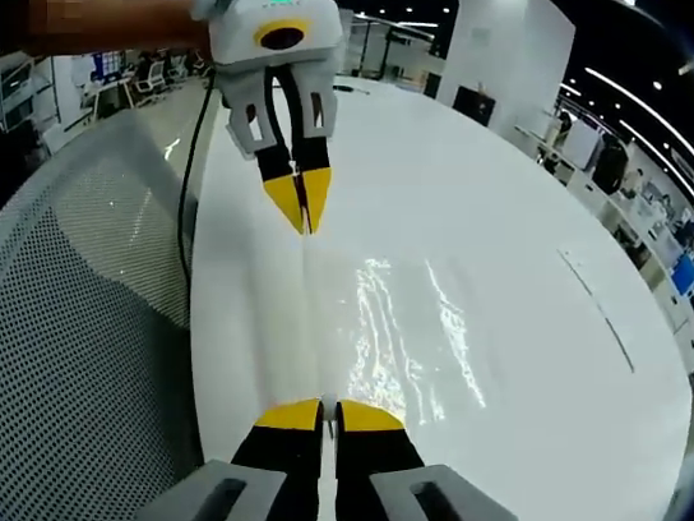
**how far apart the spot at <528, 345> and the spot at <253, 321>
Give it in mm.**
288 mm

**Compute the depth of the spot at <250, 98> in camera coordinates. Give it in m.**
0.146 m

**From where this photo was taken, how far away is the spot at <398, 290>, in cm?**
26.6 cm

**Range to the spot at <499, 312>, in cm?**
27.1 cm

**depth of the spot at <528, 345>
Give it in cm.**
24.3 cm

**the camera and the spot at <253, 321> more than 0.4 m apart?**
Nope

